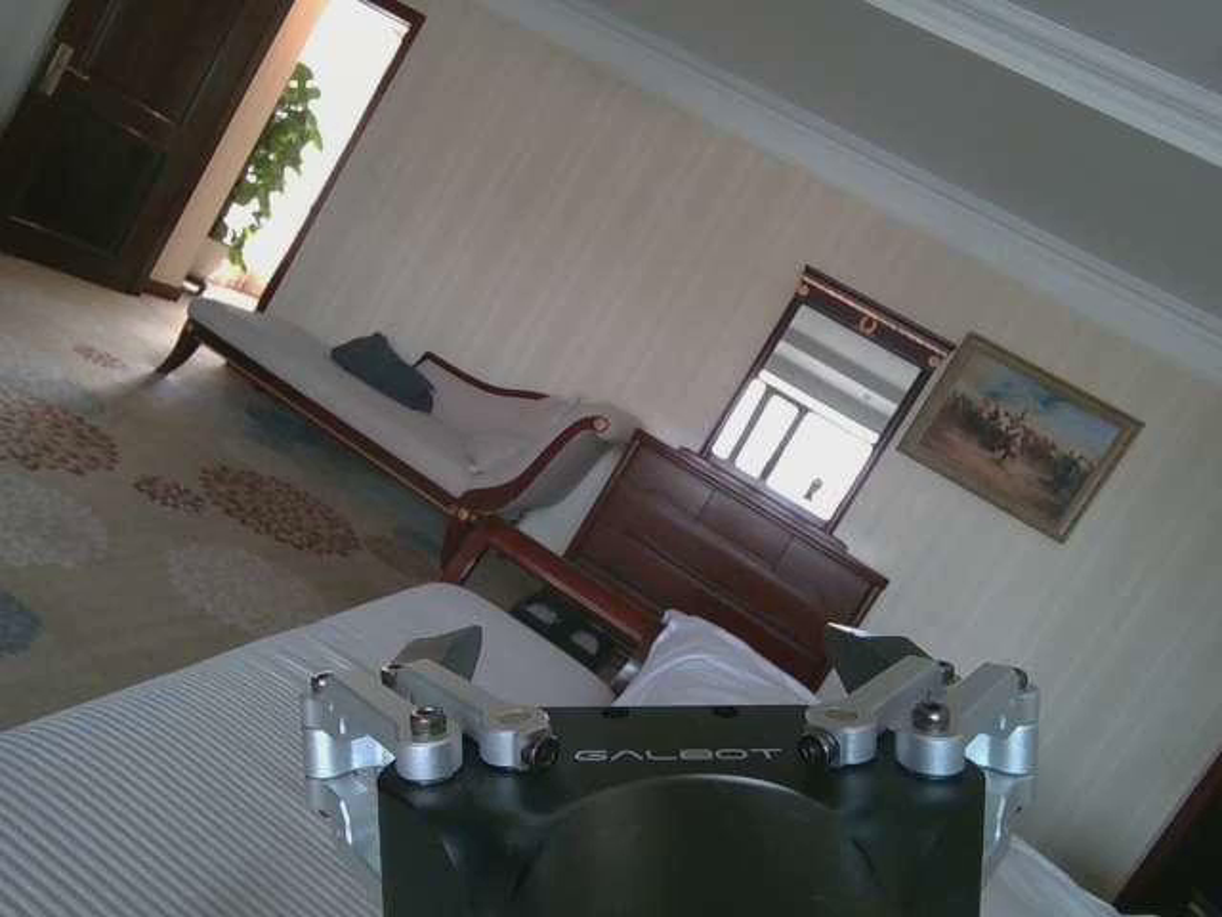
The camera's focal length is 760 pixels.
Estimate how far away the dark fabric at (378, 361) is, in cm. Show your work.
Real span ≈ 44.2 cm
Opposite edges: (348, 342), (432, 395)
Span in pixels = √((432 − 348)² + (395 − 342)²) = 99 px
Depth = focal length × real span / span in pixels = 760 × 44.2 / 99 = 339.3 cm
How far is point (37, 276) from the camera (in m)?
3.448
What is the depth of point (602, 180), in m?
3.558
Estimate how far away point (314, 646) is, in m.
1.019
